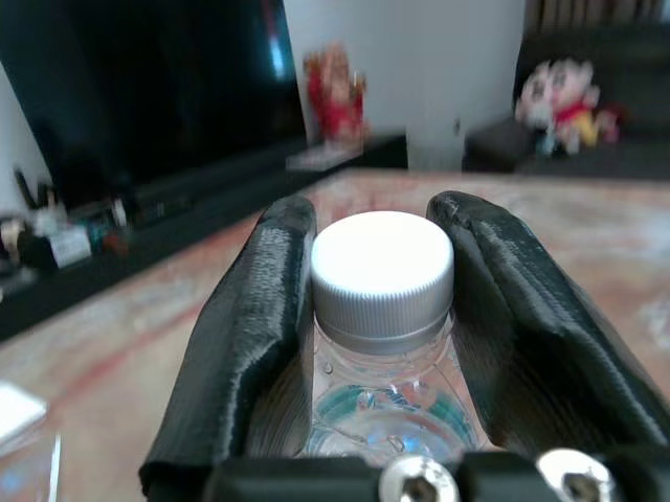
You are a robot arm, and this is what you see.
lens-to-surface at x=35, y=465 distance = 28.4 cm
camera distance difference the surface at x=654, y=359 vs the white cap seen at x=382, y=261 = 21.2 cm
front-most of the surface at x=70, y=417, the surface at x=541, y=280 = the surface at x=541, y=280
distance from camera to the surface at x=645, y=333 = 31.3 cm
the surface at x=298, y=449 range from camera = 6.8 cm
